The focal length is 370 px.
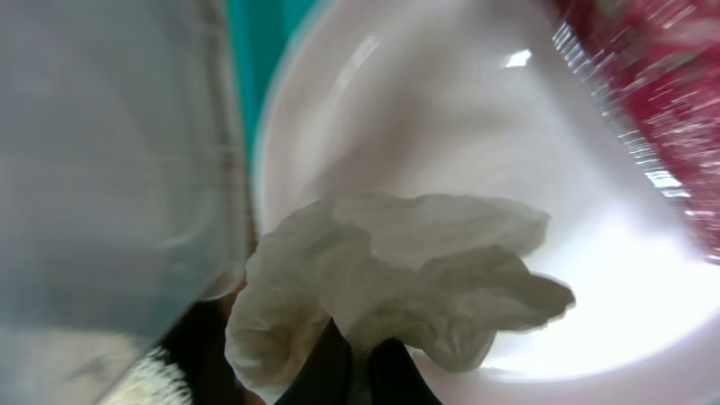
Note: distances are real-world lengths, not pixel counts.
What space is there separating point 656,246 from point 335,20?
132mm

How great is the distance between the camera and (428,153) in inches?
5.17

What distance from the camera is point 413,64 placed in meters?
0.119

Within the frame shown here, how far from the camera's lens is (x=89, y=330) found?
0.210m

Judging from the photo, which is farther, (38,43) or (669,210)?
(38,43)

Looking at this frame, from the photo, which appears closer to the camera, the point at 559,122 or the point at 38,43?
the point at 559,122

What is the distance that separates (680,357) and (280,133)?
16.4 centimetres

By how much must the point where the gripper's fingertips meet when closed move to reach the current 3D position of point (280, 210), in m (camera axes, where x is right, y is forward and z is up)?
(-0.029, 0.041, 0.031)

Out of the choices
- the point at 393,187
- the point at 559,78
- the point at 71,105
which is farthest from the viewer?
the point at 71,105

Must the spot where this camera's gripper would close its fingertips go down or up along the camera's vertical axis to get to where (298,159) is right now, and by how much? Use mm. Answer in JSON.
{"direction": "up", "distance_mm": 50}

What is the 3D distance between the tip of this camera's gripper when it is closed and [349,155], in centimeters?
6.4

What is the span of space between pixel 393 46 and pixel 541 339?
126mm

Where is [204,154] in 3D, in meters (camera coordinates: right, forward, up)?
(-0.066, 0.153, 0.021)

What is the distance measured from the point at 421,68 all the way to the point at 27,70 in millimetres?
170

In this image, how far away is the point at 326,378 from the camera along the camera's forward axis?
0.204 feet

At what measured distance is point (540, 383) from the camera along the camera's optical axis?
15.3 cm

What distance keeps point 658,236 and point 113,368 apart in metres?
0.280

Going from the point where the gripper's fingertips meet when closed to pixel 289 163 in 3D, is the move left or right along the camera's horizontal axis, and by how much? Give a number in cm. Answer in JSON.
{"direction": "left", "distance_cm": 2.5}

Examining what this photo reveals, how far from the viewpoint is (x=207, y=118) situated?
0.147 meters

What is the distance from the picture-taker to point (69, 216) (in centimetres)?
18.4

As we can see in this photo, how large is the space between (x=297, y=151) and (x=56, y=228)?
0.151 meters

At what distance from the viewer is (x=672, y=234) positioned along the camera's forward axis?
123 mm

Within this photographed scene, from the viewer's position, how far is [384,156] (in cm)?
13.4

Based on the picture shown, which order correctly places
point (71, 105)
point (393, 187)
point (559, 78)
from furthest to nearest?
1. point (71, 105)
2. point (393, 187)
3. point (559, 78)

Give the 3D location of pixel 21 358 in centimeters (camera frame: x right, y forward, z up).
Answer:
(-21.5, 23.0, -9.8)

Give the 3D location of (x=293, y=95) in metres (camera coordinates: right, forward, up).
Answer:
(-0.022, 0.121, 0.036)

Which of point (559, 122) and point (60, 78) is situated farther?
point (60, 78)
